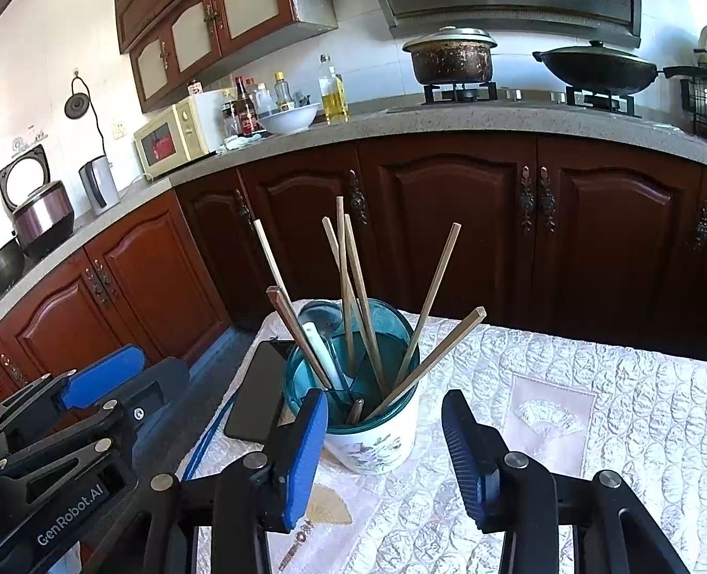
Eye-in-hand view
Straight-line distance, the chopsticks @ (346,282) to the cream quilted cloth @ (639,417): 34 centimetres.
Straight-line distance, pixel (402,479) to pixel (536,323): 63 centimetres.
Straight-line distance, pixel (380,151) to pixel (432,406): 55 centimetres.
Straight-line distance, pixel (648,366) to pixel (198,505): 40 centimetres.
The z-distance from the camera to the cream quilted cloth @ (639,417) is 22 centimetres.
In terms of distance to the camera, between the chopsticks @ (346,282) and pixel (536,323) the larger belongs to pixel (536,323).
